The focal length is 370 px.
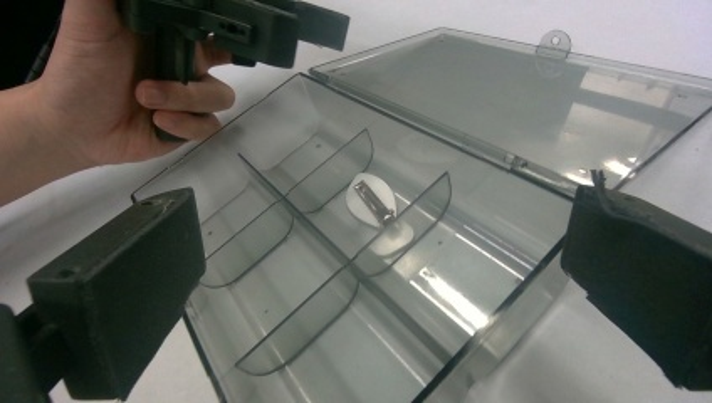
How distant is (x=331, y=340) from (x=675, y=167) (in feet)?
0.55

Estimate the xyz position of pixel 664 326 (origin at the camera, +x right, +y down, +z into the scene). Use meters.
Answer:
(0.053, 0.021, 0.062)

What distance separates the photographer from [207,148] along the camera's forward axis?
0.698 ft

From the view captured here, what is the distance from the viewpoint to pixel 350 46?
1.066ft

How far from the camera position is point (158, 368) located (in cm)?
17.7

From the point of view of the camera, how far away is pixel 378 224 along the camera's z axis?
18.8cm

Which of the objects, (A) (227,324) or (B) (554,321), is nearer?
(B) (554,321)

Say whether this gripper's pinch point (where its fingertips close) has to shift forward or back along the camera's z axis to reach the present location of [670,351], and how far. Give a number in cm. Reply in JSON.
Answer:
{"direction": "back", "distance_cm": 5.1}

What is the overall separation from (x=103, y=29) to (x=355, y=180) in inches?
6.24

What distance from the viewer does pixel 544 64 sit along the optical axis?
227 mm

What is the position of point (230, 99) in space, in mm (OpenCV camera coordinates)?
(-89, -74, 261)

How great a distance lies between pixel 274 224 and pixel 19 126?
0.17 meters

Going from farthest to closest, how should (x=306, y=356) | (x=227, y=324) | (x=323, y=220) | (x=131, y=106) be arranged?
(x=131, y=106) > (x=323, y=220) > (x=227, y=324) > (x=306, y=356)

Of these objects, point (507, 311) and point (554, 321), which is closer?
point (507, 311)

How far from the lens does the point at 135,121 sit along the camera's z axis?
9.58 inches

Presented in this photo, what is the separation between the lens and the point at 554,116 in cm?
19.7

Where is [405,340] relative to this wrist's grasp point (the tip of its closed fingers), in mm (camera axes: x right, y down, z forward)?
(12, 47, 35)

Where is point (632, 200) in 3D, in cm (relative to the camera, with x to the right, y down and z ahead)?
(5.6, 0.0, 7.3)

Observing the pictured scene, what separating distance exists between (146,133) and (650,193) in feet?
0.95

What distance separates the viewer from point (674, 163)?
0.16 meters

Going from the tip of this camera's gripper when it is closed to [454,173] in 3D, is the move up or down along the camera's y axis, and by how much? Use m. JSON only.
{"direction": "up", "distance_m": 0.024}

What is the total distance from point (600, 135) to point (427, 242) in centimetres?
10.3

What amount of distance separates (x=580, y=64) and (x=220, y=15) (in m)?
0.20

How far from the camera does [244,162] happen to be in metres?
0.22

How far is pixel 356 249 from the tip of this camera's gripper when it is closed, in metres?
0.07

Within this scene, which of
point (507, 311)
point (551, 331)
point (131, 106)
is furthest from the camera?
point (131, 106)

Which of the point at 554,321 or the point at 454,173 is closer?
the point at 554,321
